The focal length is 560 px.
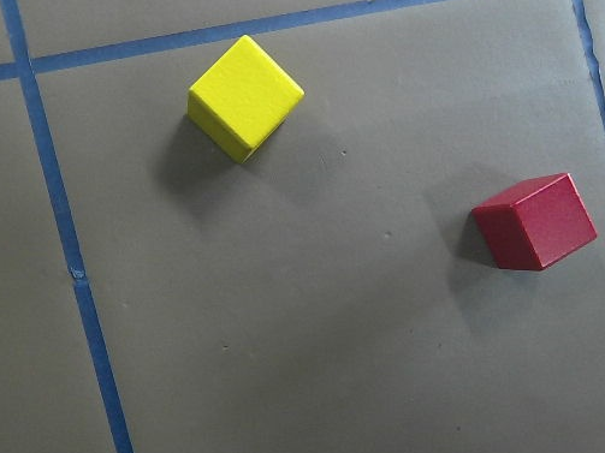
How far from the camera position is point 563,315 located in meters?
0.42

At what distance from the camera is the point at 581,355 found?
1.375 ft

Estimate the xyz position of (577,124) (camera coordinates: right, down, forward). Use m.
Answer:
(0.206, -0.076, 0.430)

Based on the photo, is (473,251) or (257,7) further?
(473,251)

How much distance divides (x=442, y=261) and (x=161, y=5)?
0.26 metres

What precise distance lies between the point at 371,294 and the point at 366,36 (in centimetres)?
18.0

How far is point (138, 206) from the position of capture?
0.35m

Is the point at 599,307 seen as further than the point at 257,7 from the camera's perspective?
Yes

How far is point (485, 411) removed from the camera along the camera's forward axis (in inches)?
15.71

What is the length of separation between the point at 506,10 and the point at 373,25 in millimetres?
105

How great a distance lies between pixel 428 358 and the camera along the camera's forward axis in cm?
39.2

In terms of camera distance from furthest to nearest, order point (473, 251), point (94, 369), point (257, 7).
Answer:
point (473, 251), point (257, 7), point (94, 369)

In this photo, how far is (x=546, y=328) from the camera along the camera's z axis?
414mm

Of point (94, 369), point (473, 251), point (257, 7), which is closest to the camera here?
point (94, 369)

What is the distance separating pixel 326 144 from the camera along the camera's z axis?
38.5cm

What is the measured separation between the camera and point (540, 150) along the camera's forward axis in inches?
16.61

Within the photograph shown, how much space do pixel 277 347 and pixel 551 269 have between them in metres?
0.21

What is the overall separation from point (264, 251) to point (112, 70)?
0.497ft

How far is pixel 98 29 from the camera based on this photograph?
1.166 ft

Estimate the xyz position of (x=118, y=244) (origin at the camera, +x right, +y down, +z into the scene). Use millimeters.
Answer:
(-116, 11, 350)

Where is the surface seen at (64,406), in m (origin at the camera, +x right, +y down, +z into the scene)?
(-0.147, 0.111, 0.336)

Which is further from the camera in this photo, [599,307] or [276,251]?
[599,307]
